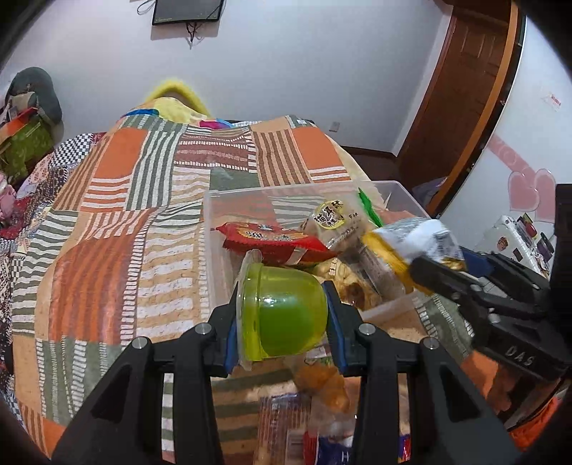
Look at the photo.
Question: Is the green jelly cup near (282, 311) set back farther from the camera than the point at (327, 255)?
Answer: No

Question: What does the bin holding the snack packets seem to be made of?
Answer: Clear plastic

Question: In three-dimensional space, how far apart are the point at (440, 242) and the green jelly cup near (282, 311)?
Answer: About 115 mm

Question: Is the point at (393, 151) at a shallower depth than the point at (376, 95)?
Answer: No

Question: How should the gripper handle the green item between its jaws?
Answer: Hold it gently but securely, since squeezing too hard could crush it or make it burst.

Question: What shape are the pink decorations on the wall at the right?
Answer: They are heart-shaped.

